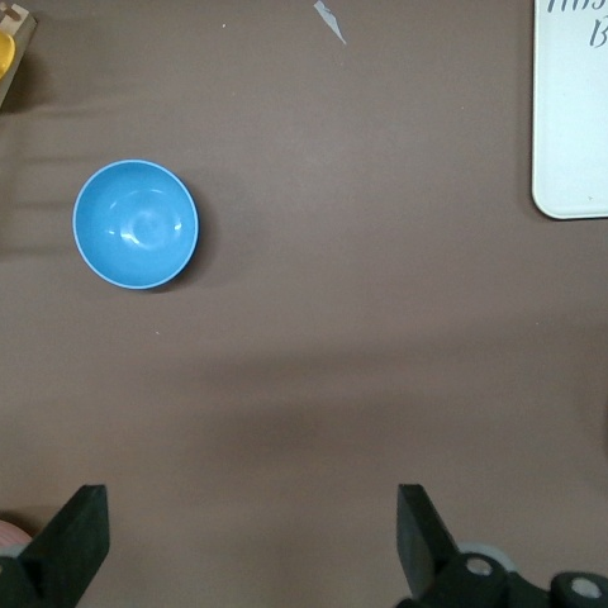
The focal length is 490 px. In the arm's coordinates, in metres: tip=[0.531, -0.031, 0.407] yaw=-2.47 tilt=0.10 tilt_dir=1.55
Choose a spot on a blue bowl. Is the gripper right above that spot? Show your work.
Blue bowl: at (136, 222)
Where the gripper would land: (299, 304)
Gap right in the image: about -0.181 m
Gap up in the image: about 0.098 m
Image right, in the arm's axes = (cos(yaw), sin(yaw)) = (cos(-2.47), sin(-2.47)) = (-0.783, -0.622)
Image up, in the arm's axes = (-sin(yaw), cos(yaw)) = (0.622, -0.783)
Move = gap right * image right + gap up * image up = -0.181 * (-0.783, -0.622) + 0.098 * (0.622, -0.783) = (0.203, 0.036) m
Goal = tip + move = (0.531, -0.031) + (0.203, 0.036) = (0.734, 0.005) m
Distance to move = sqrt(0.203^2 + 0.036^2) = 0.206 m
Lined up (within 0.02 m)? 0.206 >= 0.02, so no
